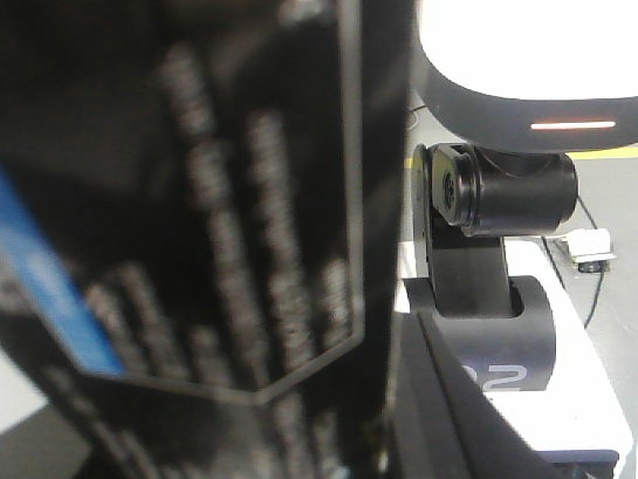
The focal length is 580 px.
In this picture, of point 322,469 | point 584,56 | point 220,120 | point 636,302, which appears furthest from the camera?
point 636,302

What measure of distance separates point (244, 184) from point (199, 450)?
1.22 inches

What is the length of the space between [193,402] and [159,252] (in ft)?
0.056

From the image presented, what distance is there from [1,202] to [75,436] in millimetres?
37

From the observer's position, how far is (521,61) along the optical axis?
1.636ft

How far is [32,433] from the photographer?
7.1 centimetres

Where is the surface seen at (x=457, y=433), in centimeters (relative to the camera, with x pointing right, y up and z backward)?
(1.6, -2.3, -7.0)

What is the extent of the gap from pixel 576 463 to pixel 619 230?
95.7 cm

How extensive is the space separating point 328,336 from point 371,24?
28 mm

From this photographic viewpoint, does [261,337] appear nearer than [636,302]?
Yes

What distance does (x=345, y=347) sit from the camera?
0.183 feet

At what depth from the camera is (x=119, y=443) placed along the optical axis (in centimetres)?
6.2

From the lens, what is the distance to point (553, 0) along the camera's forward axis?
0.467 meters

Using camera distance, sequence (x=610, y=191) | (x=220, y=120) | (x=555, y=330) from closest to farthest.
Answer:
(x=220, y=120) → (x=555, y=330) → (x=610, y=191)

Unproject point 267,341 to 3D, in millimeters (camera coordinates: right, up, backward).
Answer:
(-5, -9, -52)

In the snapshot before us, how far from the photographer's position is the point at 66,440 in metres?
0.070

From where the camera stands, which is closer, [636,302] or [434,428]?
[434,428]

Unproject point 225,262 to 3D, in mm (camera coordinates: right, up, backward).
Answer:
(-8, -2, -47)

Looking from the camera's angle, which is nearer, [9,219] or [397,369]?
[9,219]

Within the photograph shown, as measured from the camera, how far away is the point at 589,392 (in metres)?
0.916

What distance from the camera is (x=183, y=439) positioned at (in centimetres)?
6.0

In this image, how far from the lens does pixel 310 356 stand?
0.054 meters

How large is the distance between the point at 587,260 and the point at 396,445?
159.1cm
